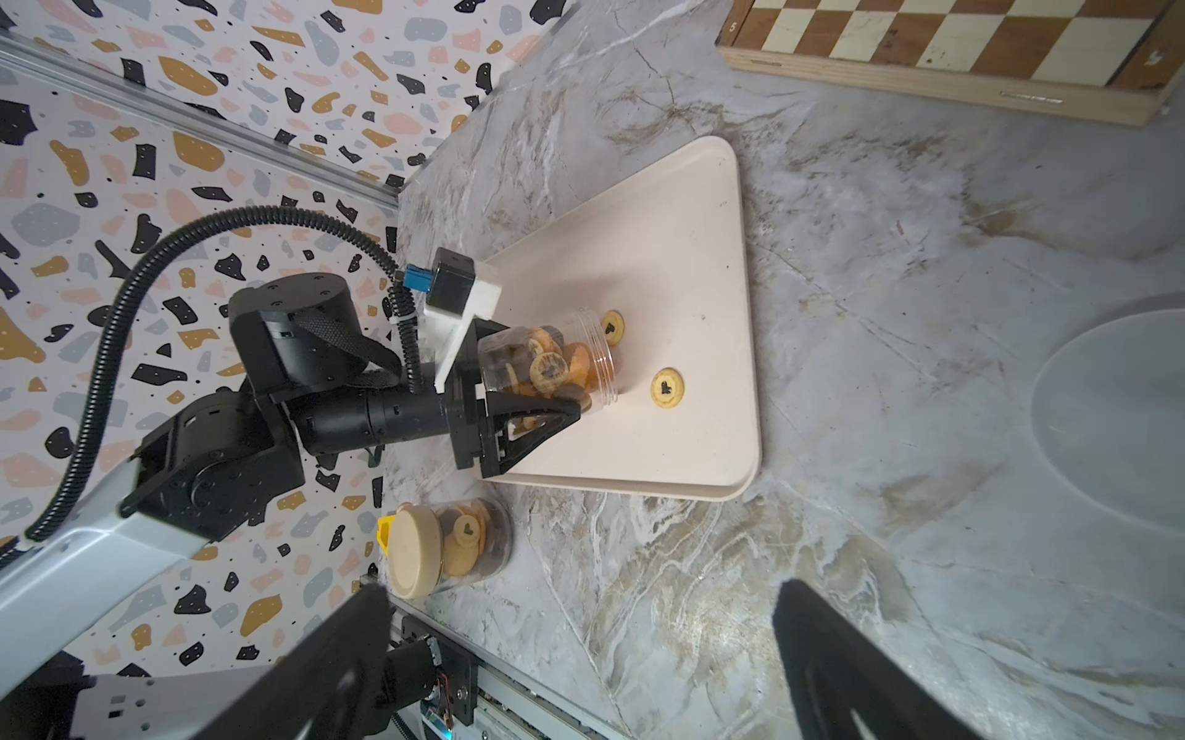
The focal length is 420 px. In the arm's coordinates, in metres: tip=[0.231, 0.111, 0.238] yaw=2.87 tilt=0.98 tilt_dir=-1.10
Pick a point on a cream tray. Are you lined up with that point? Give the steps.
Cream tray: at (693, 255)
Going straight down, the gripper lands at: (851, 516)
Error right in the image ≈ -0.091 m
Error up in the image ≈ 0.183 m
Image right, in the arm's axes = (cos(yaw), sin(yaw)) = (cos(2.87), sin(2.87)) = (-0.963, 0.268)
Image up, in the arm's axes = (-sin(yaw), cos(yaw)) = (-0.268, -0.963)
Move = error right × image right + error up × image up = -0.091 × (-0.963, 0.268) + 0.183 × (-0.268, -0.963) = (0.039, -0.201) m
Target = tip + move = (0.231, 0.111) + (0.039, -0.201) = (0.270, -0.090) m
Distance to move = √(0.039² + (-0.201)²) = 0.205 m
Lined up (within 0.02 m)? 0.205 ≥ 0.02, so no
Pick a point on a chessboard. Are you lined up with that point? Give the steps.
Chessboard: at (929, 45)
Going straight down, the gripper lands at: (851, 516)
Error right in the image ≈ 0.070 m
Error up in the image ≈ 0.234 m
Image right, in the arm's axes = (cos(yaw), sin(yaw)) = (cos(2.87), sin(2.87)) = (-0.963, 0.268)
Image up, in the arm's axes = (-sin(yaw), cos(yaw)) = (-0.268, -0.963)
Move = error right × image right + error up × image up = 0.070 × (-0.963, 0.268) + 0.234 × (-0.268, -0.963) = (-0.130, -0.207) m
Target = tip + move = (0.231, 0.111) + (-0.130, -0.207) = (0.101, -0.096) m
Distance to move = √((-0.130)² + (-0.207)²) = 0.244 m
Lined up (within 0.02 m)? 0.244 ≥ 0.02, so no
